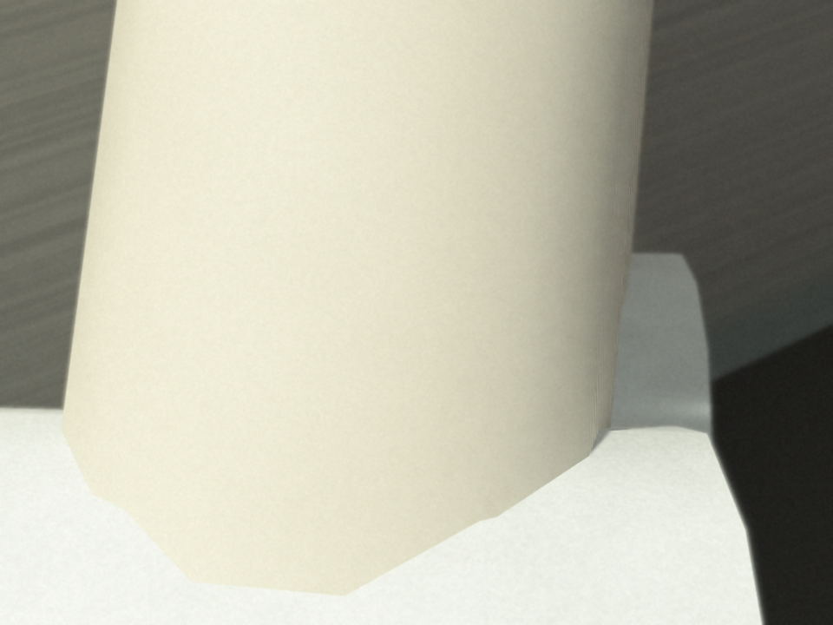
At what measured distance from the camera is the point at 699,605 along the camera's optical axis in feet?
0.361

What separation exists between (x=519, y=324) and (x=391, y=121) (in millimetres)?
27

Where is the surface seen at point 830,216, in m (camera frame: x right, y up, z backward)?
(0.206, 0.048, -0.523)

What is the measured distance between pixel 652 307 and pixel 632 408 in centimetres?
2.8

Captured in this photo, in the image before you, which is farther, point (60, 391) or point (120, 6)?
point (60, 391)

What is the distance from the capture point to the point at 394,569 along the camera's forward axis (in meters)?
0.114

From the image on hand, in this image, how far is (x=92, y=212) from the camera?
13.8 cm

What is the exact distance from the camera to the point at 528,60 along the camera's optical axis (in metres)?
0.121

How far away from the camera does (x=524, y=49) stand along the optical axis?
121 millimetres

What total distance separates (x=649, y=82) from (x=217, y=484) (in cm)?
31.4

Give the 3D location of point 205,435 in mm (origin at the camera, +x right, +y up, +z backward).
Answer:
(-23, -13, -115)

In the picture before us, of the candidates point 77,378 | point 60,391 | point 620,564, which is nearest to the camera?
point 620,564

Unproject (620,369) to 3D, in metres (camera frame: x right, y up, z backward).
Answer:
(0.048, -0.013, -0.249)

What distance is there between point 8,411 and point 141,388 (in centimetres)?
3.9

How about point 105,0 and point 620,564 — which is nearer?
point 620,564

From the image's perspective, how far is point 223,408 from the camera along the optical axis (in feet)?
0.377

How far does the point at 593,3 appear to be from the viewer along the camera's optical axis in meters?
0.129

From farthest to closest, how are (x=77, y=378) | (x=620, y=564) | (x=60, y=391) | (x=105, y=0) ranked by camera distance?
(x=60, y=391)
(x=105, y=0)
(x=77, y=378)
(x=620, y=564)

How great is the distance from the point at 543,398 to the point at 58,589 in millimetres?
58

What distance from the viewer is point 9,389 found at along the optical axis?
343mm

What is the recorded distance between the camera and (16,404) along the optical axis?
1.142 feet
